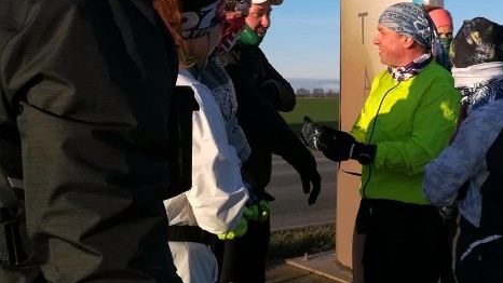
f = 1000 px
<question>I'd like the distance from the camera to the spot at pixel [73, 92].
(A) 3.05 meters
(B) 1.93 meters
(C) 7.65 meters
(D) 4.83 meters</question>
<answer>B</answer>
<question>Where along the depth axis is the zipper on jacket located at [370, 136], counting from the camera?
(A) 3.85 meters
(B) 2.25 meters</question>
<answer>A</answer>
<question>At what distance from the camera does the black sleeve located at [267, 122] appear?
(A) 6.61 meters
(B) 3.92 meters
(C) 18.82 meters
(D) 11.16 meters</question>
<answer>B</answer>
<question>Distance of the black jacket located at [266, 117] from the lens?
(A) 3.93 meters
(B) 0.55 meters
(C) 1.06 meters
(D) 2.04 meters</question>
<answer>A</answer>
<question>Find the real distance, not the image one, between the zipper on jacket located at [370, 136] and the black jacket located at [266, 117].
(A) 0.42 meters
(B) 0.09 meters
(C) 0.20 meters</question>
<answer>A</answer>
<question>Less than 3 meters between the lens and the spot at pixel [438, 122]?
(A) Yes
(B) No</question>
<answer>B</answer>
